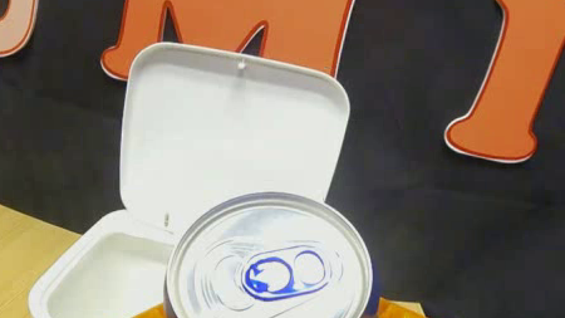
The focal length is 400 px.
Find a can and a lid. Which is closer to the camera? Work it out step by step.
Can: pixel (271, 293), depth ≈ 10.9 cm
Lid: pixel (232, 115), depth ≈ 33.3 cm
Compare the depths: 10.9 < 33.3
Closer to the camera: can
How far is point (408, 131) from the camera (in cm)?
48.0
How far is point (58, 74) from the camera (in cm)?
51.1
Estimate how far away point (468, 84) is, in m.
0.447
